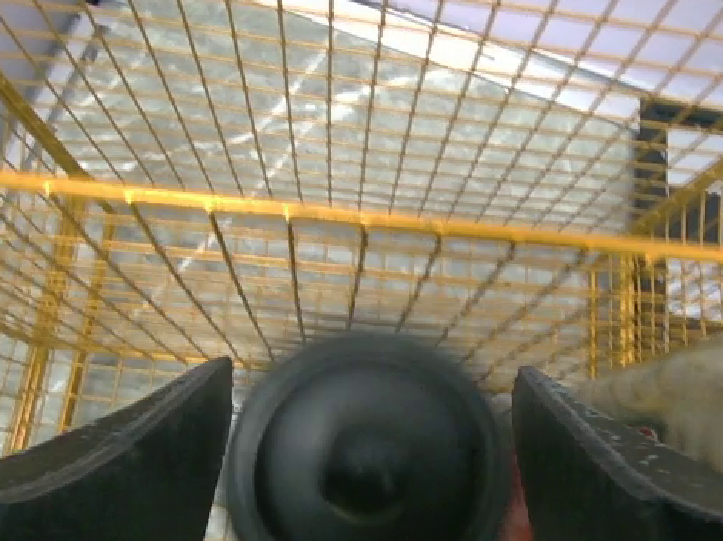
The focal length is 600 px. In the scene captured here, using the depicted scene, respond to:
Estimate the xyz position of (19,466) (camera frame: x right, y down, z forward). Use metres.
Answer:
(-0.048, 0.027, 0.085)

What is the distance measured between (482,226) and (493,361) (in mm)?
198

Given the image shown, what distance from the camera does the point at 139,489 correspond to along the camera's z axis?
0.096 metres

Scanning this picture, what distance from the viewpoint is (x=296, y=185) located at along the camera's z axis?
32.0 cm

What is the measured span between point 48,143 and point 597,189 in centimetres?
26.6

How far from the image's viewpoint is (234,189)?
31.9 cm

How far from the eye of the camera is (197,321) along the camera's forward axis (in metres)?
0.298

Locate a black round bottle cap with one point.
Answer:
(366, 491)

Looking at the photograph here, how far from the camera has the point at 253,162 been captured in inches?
12.59

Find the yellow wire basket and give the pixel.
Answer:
(368, 222)

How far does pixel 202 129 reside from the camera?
0.329 meters

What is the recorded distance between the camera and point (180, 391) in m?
0.121

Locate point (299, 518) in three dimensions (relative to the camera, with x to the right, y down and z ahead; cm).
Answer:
(-1.4, 5.8, 13.8)

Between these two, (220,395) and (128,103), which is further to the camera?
(128,103)

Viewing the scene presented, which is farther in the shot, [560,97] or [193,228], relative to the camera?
[560,97]

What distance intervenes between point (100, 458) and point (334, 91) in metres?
0.283

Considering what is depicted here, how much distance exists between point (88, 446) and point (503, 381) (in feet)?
0.750

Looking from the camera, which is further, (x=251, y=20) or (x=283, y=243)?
(x=251, y=20)

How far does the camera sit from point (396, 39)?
35.5 centimetres
